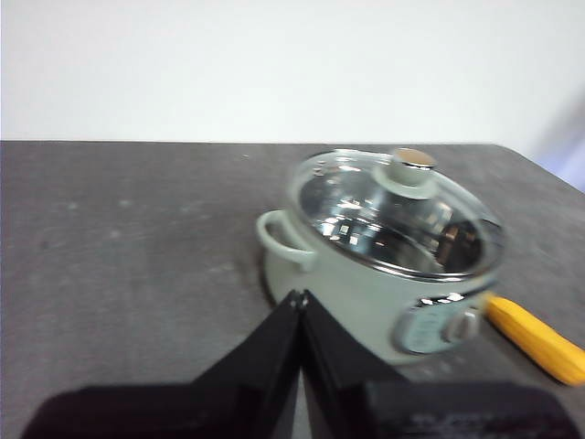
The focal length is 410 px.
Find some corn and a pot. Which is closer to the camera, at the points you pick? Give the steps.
Corn: at (537, 338), depth ≈ 48.0 cm
Pot: at (385, 266), depth ≈ 35.3 cm
Depths: 35.3 < 48.0
Closer: pot
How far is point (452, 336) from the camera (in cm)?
38.6
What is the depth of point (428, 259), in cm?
52.9
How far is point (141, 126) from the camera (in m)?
0.737
